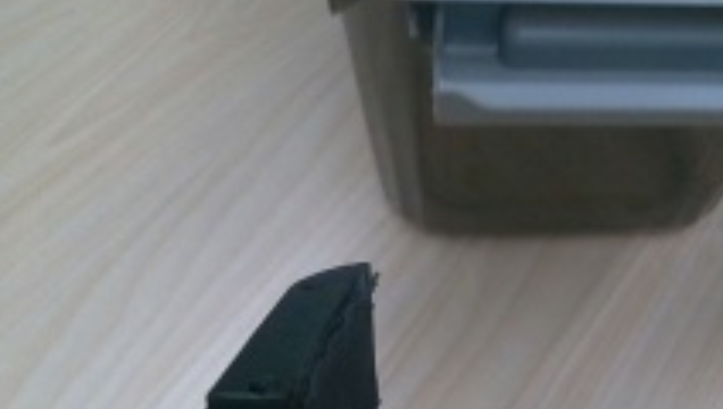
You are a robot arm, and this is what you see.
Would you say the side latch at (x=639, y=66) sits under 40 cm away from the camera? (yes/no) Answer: yes
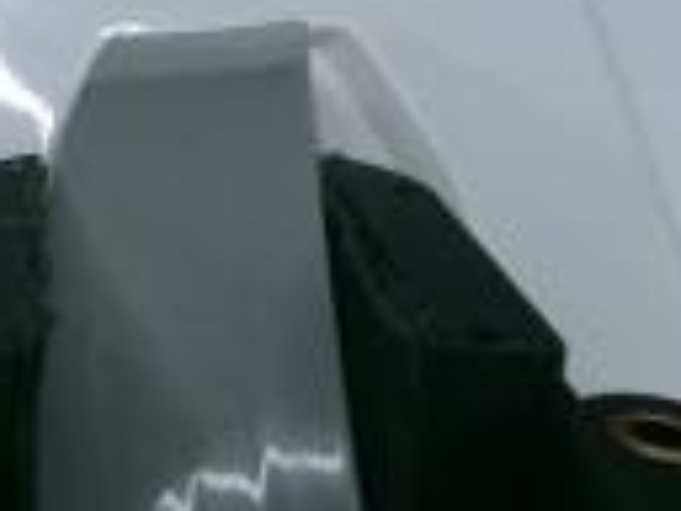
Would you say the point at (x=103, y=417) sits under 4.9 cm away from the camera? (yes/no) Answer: no
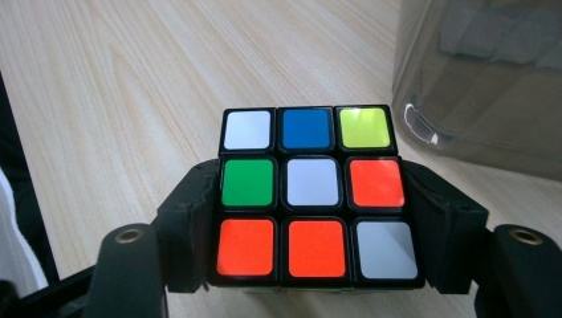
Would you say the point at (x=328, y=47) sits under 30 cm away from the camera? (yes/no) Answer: yes
